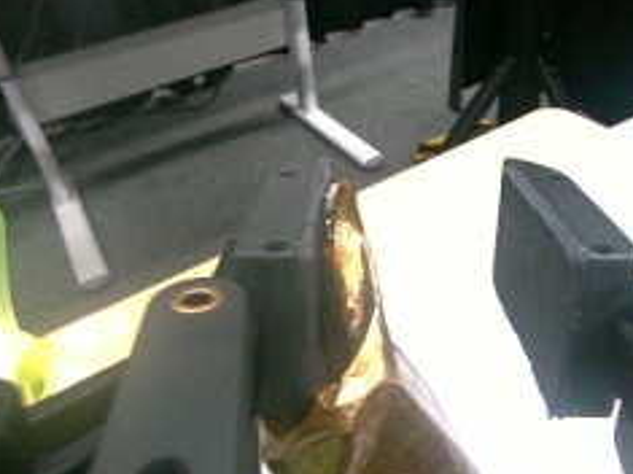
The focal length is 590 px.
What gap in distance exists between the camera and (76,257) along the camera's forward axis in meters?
1.428

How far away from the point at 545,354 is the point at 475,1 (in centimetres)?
133.3

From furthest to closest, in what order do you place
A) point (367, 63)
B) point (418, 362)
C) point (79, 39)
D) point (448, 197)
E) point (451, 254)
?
1. point (367, 63)
2. point (79, 39)
3. point (448, 197)
4. point (451, 254)
5. point (418, 362)

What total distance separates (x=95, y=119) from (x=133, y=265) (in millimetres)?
748

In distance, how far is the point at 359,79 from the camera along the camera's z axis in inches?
81.62

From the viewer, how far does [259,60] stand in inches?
89.87

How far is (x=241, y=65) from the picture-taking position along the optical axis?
7.387ft

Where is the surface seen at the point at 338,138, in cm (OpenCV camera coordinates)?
(6.6, -28.7, 170.3)

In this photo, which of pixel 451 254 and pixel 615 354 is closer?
pixel 615 354

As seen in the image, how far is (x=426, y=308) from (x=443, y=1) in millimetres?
2421

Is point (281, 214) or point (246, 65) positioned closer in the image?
point (281, 214)

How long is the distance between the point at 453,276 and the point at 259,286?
0.290 m

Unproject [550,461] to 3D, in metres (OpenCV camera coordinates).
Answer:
(0.106, 0.102, 0.257)

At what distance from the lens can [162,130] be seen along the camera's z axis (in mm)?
1932

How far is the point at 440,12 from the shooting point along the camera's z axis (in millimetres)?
2515

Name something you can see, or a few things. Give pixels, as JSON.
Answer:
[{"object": "packet", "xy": [400, 456]}]

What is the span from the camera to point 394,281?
1.170ft

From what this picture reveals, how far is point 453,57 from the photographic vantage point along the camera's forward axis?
1392 mm
